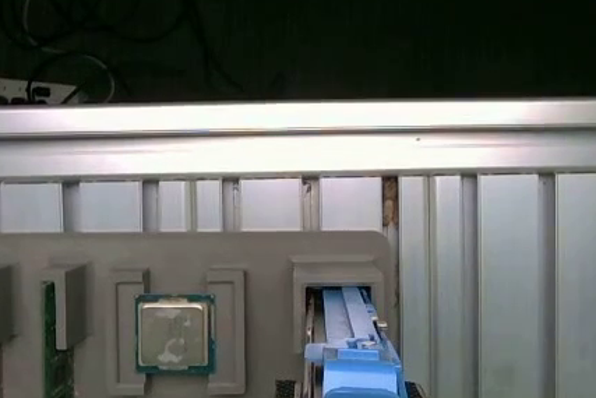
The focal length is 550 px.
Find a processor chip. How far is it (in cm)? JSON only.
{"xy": [173, 335], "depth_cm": 25.6}
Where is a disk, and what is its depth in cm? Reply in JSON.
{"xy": [355, 383], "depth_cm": 13.0}
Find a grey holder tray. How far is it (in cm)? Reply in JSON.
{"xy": [264, 266], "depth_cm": 26.9}
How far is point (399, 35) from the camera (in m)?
1.104
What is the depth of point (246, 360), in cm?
26.9
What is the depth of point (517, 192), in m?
0.281
